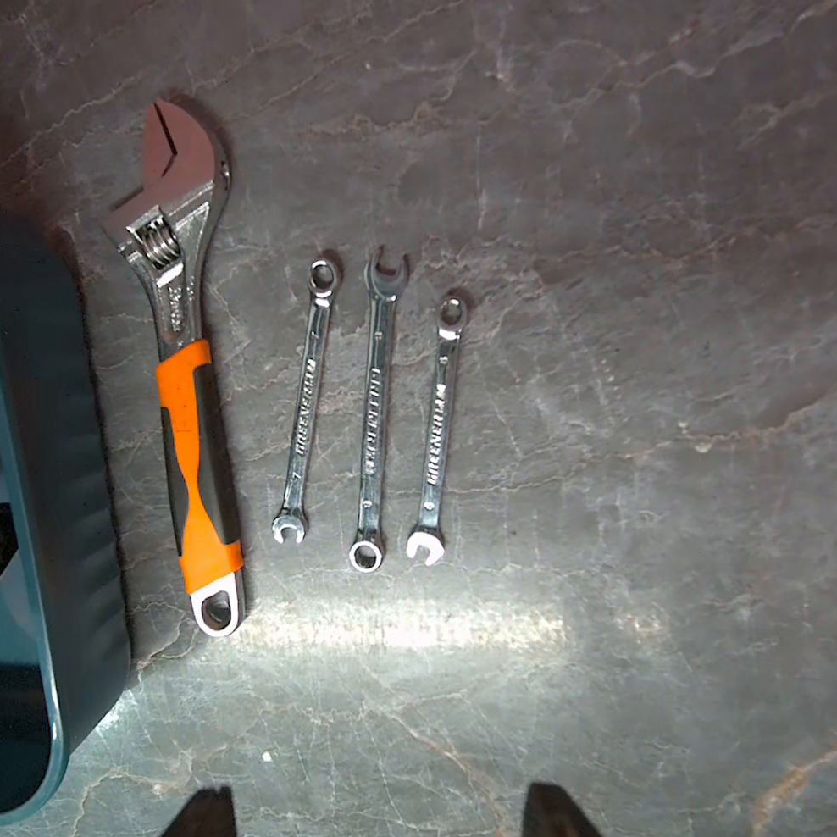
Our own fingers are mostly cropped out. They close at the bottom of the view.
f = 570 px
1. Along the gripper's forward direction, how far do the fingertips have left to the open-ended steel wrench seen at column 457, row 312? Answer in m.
Looks like 0.16 m.
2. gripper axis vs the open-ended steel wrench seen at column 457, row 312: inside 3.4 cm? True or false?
False
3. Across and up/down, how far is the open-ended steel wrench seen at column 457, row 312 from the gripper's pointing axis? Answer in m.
The gripper should go 0.03 m right and 0.05 m up.
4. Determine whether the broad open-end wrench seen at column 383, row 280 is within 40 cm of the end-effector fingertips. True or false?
True
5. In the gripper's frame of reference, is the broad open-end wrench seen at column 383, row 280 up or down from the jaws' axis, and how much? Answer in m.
The up/down offset of the broad open-end wrench seen at column 383, row 280 from the tool axis, in the tool frame, is 0.06 m up.
